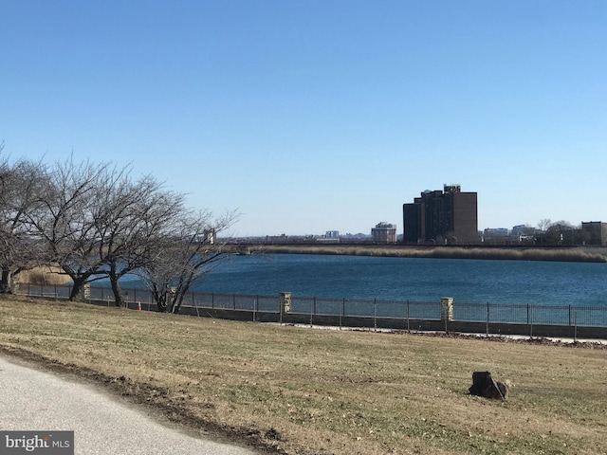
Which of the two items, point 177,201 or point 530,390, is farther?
point 177,201

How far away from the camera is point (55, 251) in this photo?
82.8 ft

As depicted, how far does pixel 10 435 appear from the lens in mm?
7270

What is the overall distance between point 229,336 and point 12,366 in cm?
1002

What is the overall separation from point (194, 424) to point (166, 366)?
473cm

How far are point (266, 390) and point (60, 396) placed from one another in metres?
3.41

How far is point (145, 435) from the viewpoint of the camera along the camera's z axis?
24.9 ft

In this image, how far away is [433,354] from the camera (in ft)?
67.5

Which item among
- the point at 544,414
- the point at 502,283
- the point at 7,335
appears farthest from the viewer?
the point at 502,283

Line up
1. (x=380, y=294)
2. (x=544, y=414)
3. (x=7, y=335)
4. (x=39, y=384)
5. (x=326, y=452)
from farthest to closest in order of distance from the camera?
(x=380, y=294) → (x=7, y=335) → (x=544, y=414) → (x=39, y=384) → (x=326, y=452)

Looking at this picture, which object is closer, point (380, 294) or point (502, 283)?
point (380, 294)

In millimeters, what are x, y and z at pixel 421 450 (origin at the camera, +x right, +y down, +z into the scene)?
(1484, 2807, 7910)

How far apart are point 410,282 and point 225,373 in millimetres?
65762

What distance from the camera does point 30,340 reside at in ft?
47.1

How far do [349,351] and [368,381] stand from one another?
239 inches

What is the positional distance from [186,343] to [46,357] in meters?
5.29

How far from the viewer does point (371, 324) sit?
33469mm

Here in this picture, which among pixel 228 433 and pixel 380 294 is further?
pixel 380 294

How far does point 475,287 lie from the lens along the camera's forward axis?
229ft

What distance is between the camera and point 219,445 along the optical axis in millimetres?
7387

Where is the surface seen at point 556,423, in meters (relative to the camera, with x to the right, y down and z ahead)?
(4.53, 3.51, 11.27)

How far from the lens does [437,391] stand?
13.3 m

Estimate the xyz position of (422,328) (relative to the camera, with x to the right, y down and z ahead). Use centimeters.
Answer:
(623, 529, 3294)
